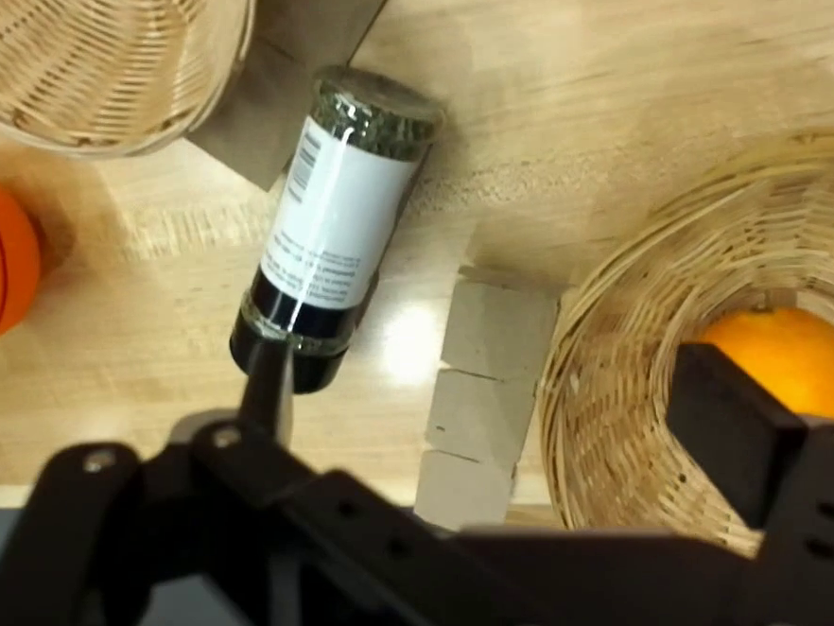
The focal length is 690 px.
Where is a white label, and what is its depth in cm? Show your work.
Pixel: (343, 190)
Endpoints: (280, 200), (388, 240)
Size in the image = sqrt((388 - 280)**2 + (240 - 200)**2) = 115 px
Real size ~ 4.2 cm
Distance from the camera = focal length * real size / size in the image = 690 * 4.2 / 115 = 25.2 cm
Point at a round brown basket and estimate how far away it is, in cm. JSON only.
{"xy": [814, 228], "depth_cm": 24.7}
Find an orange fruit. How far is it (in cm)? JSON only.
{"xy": [790, 349], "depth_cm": 24.3}
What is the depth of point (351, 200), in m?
0.24
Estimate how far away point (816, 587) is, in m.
0.08
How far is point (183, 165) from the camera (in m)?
0.32
